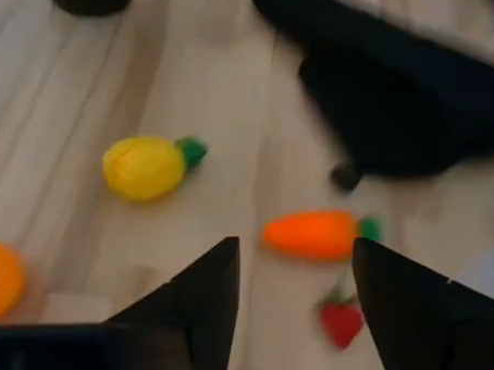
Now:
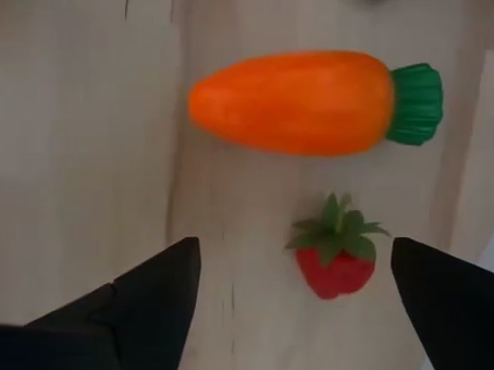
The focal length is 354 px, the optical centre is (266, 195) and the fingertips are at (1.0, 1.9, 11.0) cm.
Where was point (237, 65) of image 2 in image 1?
[288, 216]
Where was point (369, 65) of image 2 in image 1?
[347, 217]
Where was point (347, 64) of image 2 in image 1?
[337, 216]
